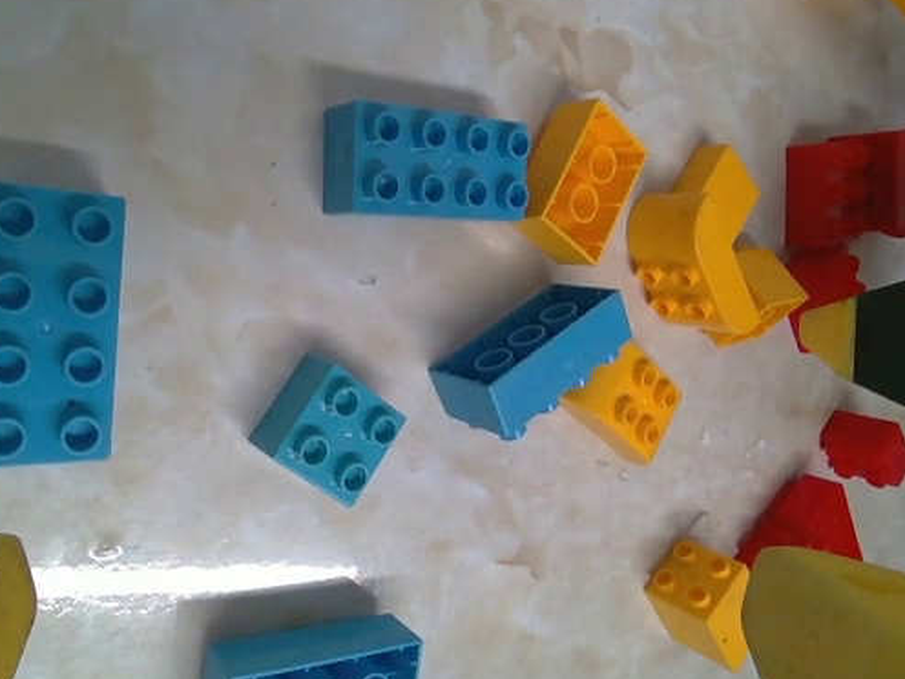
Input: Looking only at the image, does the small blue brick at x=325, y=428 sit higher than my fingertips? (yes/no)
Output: Yes
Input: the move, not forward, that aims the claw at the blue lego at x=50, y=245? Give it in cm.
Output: 7.6 cm to the left / 1.6 cm up
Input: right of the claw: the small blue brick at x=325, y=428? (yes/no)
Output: No
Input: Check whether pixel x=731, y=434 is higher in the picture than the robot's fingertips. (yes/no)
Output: Yes
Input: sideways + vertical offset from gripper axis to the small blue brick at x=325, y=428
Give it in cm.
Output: 1.8 cm to the left / 4.6 cm down
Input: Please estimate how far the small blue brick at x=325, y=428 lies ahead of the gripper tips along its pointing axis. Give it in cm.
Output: 10.0 cm
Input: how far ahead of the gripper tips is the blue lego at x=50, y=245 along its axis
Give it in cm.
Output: 8.1 cm
